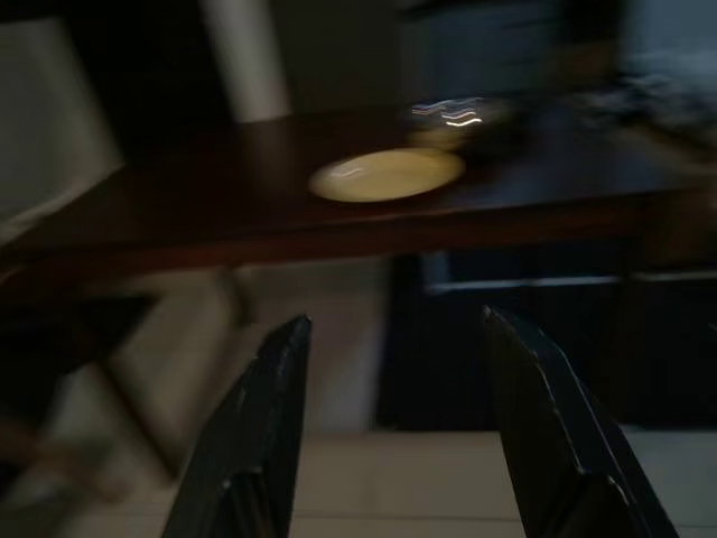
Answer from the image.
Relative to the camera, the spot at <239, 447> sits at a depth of 68 mm.
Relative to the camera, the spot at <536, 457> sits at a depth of 78 mm.
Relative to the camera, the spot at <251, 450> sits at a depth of 68 mm.
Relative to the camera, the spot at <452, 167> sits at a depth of 747 mm.
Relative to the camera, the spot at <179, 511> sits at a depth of 61 mm.
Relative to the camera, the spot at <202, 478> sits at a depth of 66 mm.
